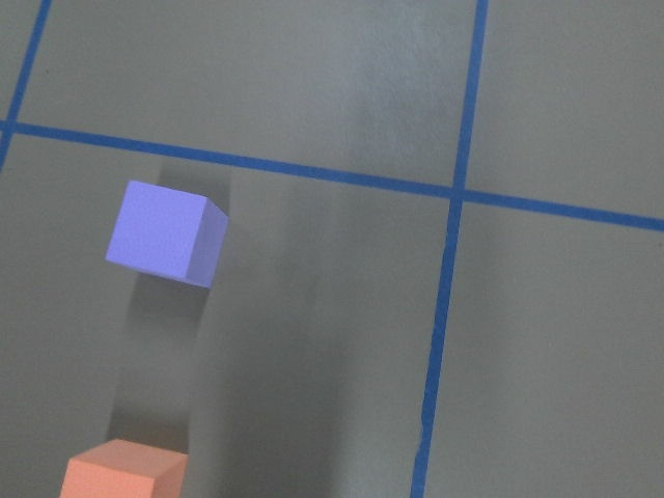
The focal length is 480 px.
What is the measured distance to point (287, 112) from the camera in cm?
41.1

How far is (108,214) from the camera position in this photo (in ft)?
1.33

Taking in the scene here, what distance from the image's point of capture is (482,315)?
14.79 inches

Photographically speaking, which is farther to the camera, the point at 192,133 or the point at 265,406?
the point at 192,133

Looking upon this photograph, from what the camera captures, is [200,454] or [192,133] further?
[192,133]

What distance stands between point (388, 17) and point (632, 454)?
0.40 metres

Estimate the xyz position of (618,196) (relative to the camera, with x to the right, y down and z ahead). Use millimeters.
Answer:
(231, -41, 384)

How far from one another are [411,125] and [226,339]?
234 mm

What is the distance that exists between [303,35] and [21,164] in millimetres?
271

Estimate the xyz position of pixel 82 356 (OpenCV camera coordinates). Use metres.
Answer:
(-0.203, 0.089, 0.388)

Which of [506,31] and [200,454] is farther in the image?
[506,31]

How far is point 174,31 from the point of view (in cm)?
42.7

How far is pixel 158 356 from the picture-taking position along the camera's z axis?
0.38m

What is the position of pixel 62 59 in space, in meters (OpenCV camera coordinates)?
(-0.242, -0.169, 0.429)

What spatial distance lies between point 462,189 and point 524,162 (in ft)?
0.18

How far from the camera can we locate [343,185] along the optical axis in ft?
1.31

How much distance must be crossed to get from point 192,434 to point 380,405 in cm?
14.8

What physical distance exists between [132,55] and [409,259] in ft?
1.00

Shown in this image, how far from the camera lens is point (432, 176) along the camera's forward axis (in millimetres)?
395

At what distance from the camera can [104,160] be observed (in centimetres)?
41.3

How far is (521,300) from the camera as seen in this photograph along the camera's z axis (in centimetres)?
37.6
